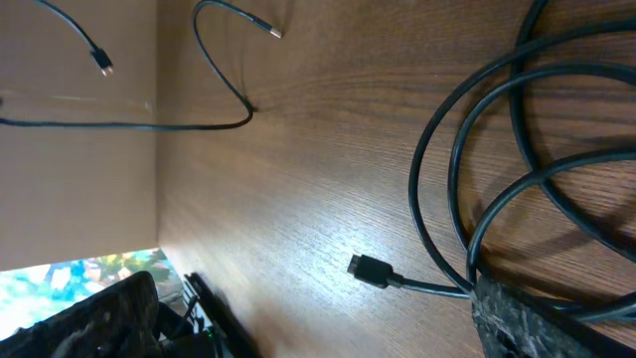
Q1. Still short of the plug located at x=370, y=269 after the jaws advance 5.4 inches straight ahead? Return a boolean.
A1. false

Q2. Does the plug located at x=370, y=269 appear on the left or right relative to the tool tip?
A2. right

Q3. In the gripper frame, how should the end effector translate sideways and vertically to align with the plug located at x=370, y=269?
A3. right by 1.3 inches, down by 2.2 inches

